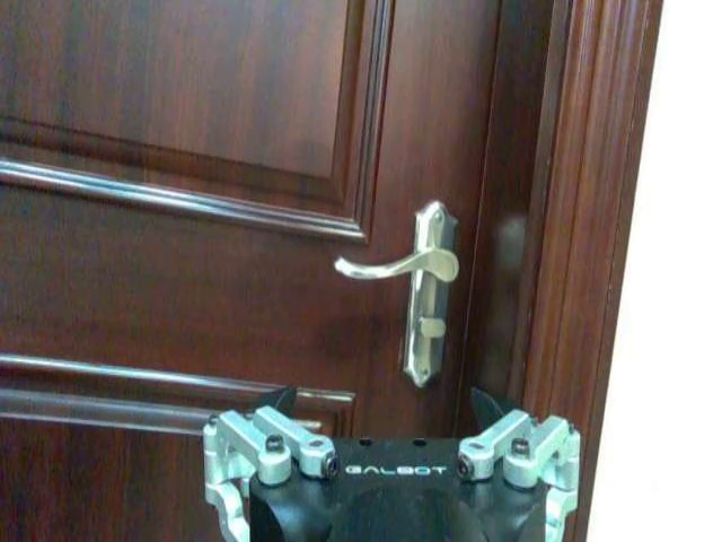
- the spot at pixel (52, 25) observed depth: 34 cm
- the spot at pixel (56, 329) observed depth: 35 cm
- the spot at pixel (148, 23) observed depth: 35 cm
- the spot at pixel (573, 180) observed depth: 29 cm
